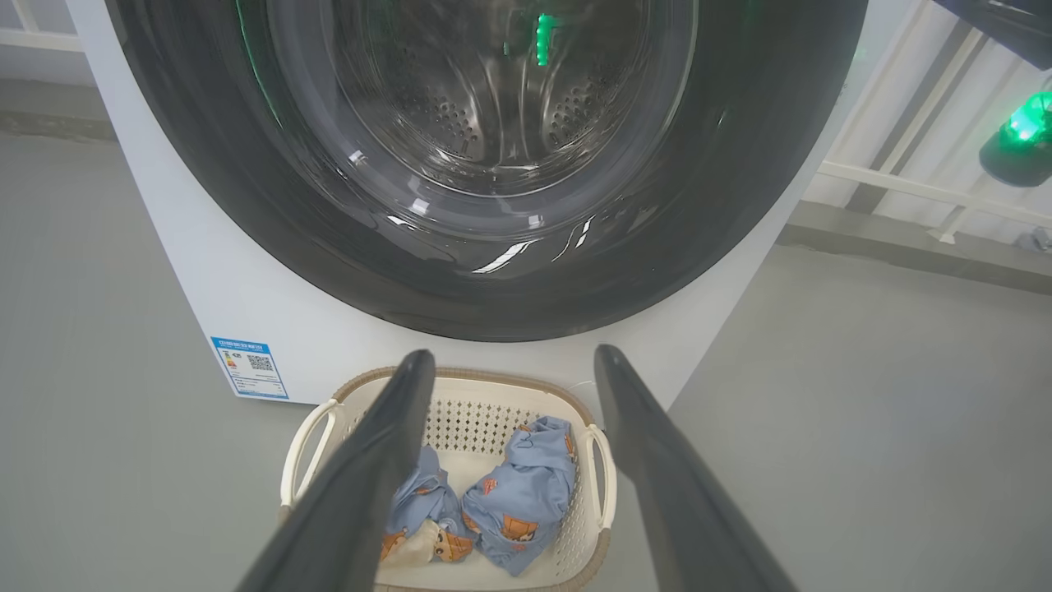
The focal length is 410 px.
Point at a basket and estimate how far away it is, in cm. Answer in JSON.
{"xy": [483, 401], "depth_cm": 48.8}
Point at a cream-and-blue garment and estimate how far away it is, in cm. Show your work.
Pixel: (516, 502)
Edges: (481, 551), (571, 437)
Span in the image = √((571 - 481)² + (551 - 437)²) = 145 px
Physical span ≈ 15.0 cm
Depth = focal length × physical span / span in the image = 410 × 15.0 / 145 = 42.4 cm
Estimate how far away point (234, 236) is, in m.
0.366
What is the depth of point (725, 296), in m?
0.415
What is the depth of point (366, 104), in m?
0.335
